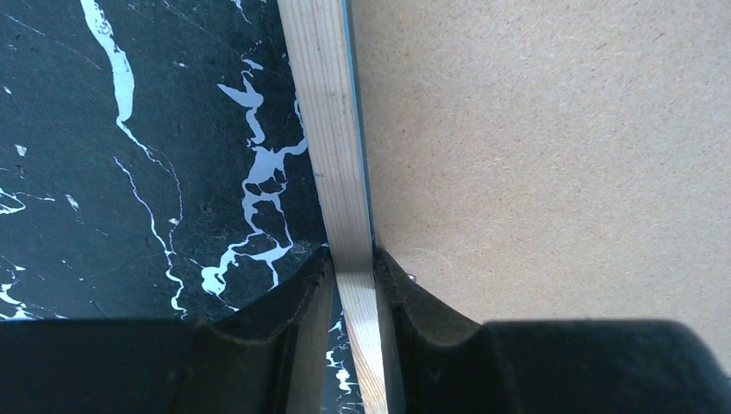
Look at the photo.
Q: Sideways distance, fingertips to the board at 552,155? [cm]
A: Right 6.4 centimetres.
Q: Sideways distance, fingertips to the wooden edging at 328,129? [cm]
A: Left 0.6 centimetres.
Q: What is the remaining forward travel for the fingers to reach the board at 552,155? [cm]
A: 0.7 centimetres.
